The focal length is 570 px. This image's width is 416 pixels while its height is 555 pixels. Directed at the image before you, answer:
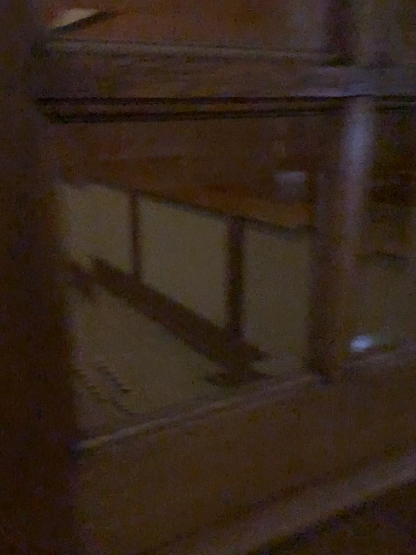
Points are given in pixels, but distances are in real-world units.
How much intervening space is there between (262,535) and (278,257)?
6.21ft

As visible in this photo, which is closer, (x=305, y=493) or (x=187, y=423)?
(x=187, y=423)

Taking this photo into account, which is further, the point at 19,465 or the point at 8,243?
the point at 19,465

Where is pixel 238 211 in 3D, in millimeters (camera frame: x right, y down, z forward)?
(144, -312, 2719)

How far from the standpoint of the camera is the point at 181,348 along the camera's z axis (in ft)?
11.2

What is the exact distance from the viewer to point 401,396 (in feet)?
2.38

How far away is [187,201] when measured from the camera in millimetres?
3049

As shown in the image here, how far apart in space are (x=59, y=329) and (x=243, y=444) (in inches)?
12.8

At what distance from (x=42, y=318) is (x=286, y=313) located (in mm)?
2143

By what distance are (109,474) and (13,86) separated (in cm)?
40

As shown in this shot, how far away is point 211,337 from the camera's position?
3.11 meters

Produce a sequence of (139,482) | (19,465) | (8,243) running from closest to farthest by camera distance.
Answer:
(8,243) < (19,465) < (139,482)

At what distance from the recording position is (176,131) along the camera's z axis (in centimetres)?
308

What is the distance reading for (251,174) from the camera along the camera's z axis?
2563 millimetres

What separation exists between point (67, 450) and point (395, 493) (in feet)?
1.75

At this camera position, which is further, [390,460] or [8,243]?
[390,460]

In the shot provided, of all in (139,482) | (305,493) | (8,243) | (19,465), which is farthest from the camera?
(305,493)

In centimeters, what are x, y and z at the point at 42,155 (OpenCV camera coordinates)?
(-13, -10, 44)

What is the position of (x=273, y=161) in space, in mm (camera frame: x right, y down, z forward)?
(273, -488, 2402)

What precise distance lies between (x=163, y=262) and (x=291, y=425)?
107 inches

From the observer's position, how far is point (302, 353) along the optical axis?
77 centimetres

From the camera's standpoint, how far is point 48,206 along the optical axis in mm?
454

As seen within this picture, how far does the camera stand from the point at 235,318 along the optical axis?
292cm
